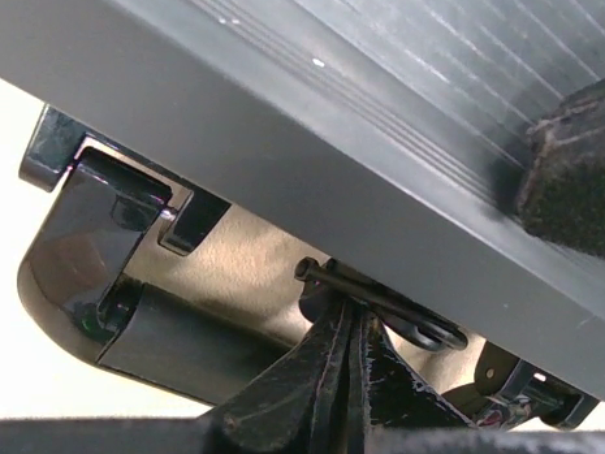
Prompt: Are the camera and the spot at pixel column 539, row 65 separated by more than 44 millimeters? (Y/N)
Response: Y

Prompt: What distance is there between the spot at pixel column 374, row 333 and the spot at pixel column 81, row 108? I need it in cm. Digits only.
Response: 7.4

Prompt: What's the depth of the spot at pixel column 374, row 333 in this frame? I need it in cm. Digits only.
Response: 11.4

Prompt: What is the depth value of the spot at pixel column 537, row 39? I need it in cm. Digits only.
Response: 5.7

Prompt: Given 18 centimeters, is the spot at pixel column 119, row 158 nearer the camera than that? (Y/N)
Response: Y

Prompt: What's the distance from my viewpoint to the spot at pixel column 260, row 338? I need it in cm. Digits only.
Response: 15.2

